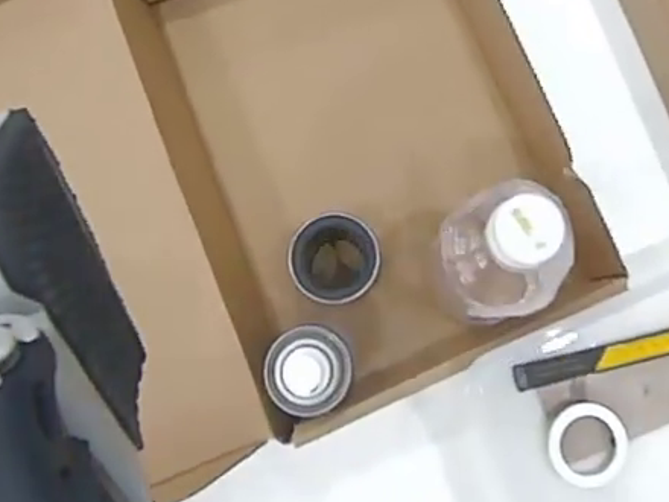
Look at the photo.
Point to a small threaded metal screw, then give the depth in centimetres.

not in view

